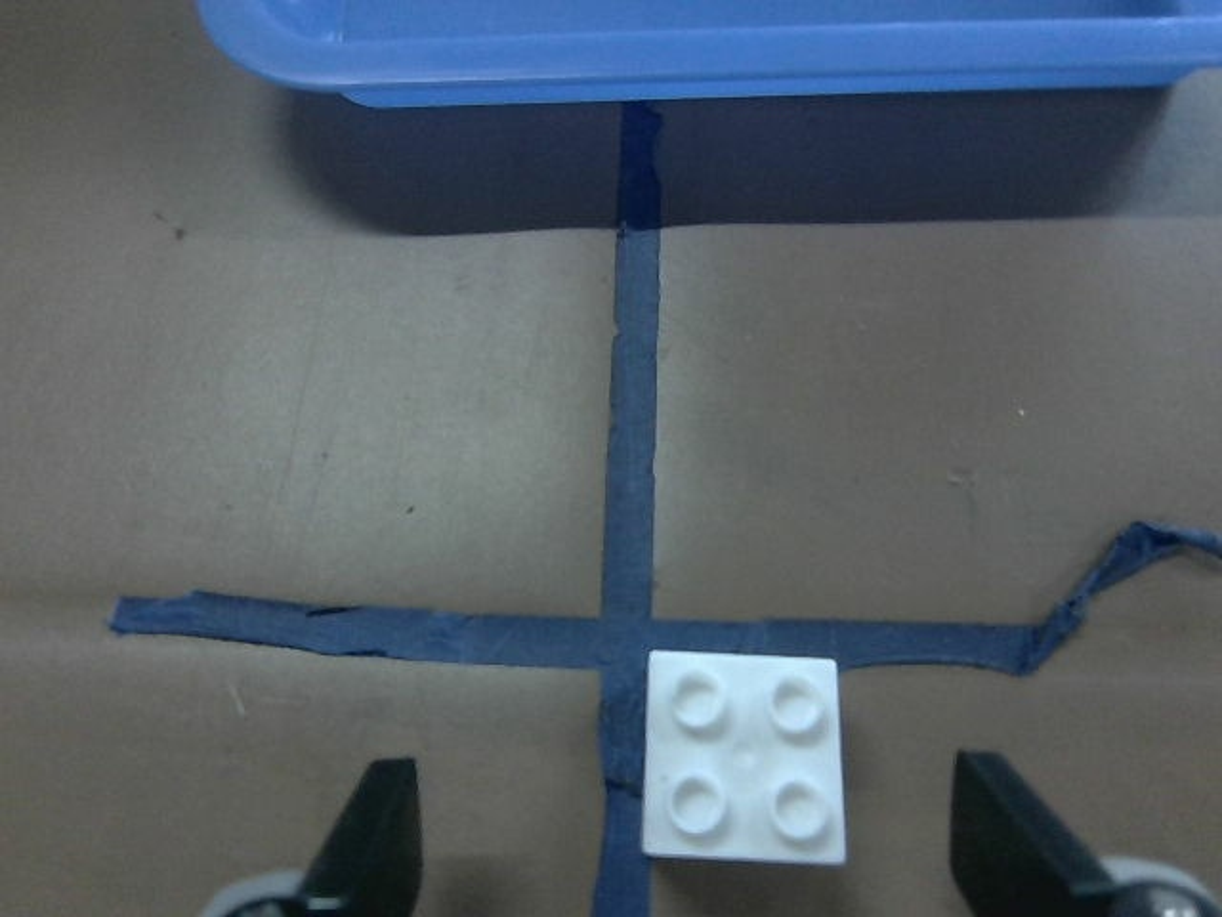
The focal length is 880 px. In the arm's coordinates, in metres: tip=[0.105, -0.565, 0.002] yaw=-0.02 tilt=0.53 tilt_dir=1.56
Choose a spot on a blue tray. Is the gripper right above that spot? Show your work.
Blue tray: at (384, 52)
Where the gripper would land: (682, 784)
Offset right in the image ≈ -0.058 m
Offset up in the image ≈ 0.144 m
Image right, in the arm's axes = (cos(yaw), sin(yaw)) = (cos(-0.02), sin(-0.02)) = (1.000, -0.020)
Image up, in the arm's axes = (-sin(yaw), cos(yaw)) = (0.020, 1.000)
Move = offset right · image right + offset up · image up = -0.058 · (1.000, -0.020) + 0.144 · (0.020, 1.000) = (-0.055, 0.145) m
Goal = tip + move = (0.105, -0.565) + (-0.055, 0.145) = (0.050, -0.420) m
Length of the move = √((-0.055)² + 0.145²) = 0.155 m
Lined up (within 0.02 m)? 0.155 ≥ 0.02, so no
